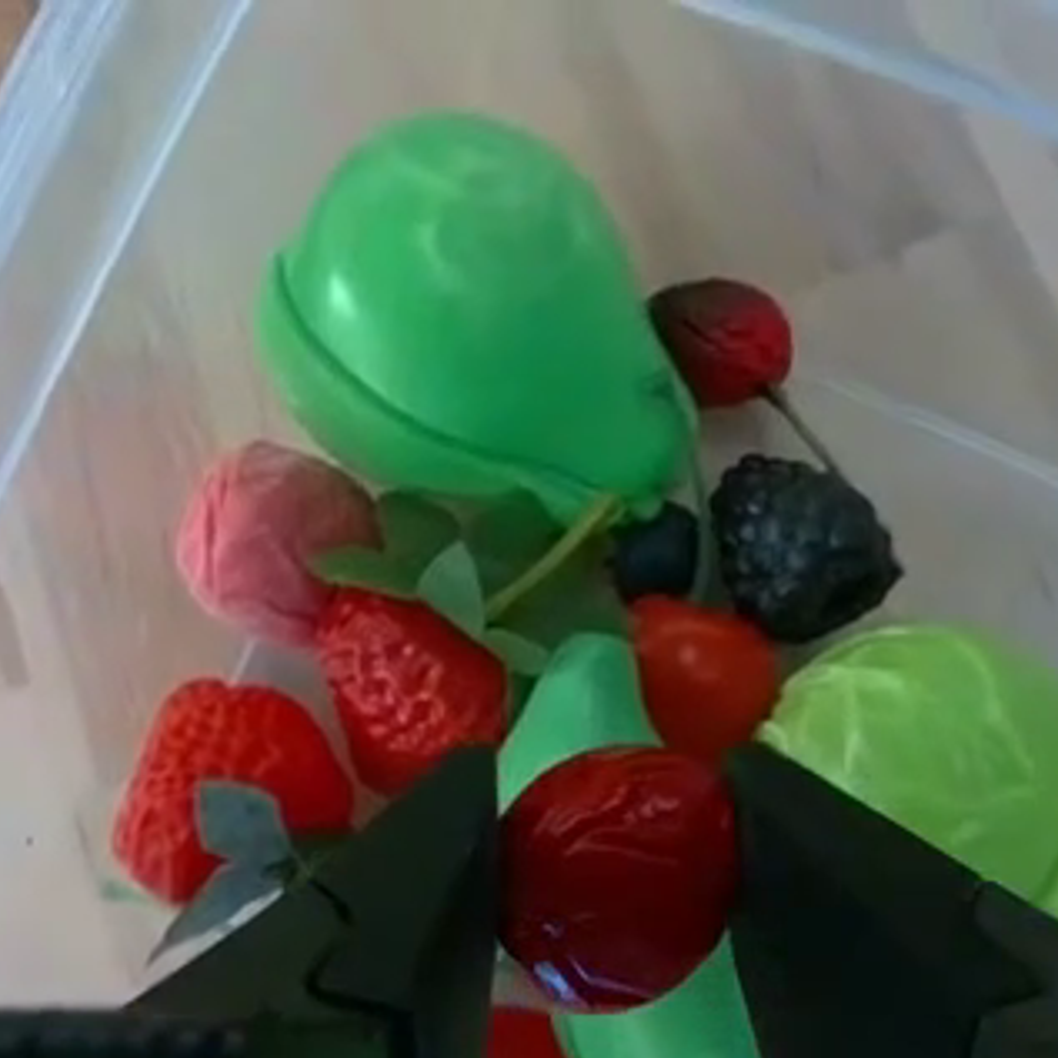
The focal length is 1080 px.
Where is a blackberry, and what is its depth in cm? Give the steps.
Pixel: (812, 569)
Edges: (725, 476), (861, 613)
Apparent size = √((861 − 725)² + (613 − 476)²) = 193 px
Real size ≈ 2.5 cm
Depth = focal length × real size / apparent size = 1080 × 2.5 / 193 = 14.0 cm
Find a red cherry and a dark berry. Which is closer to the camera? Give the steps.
Red cherry: pixel (622, 822), depth ≈ 9.2 cm
Dark berry: pixel (649, 545), depth ≈ 13.8 cm
Depths: 9.2 < 13.8
Answer: red cherry
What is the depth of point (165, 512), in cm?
17.9
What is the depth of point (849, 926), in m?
0.073
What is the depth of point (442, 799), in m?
0.089
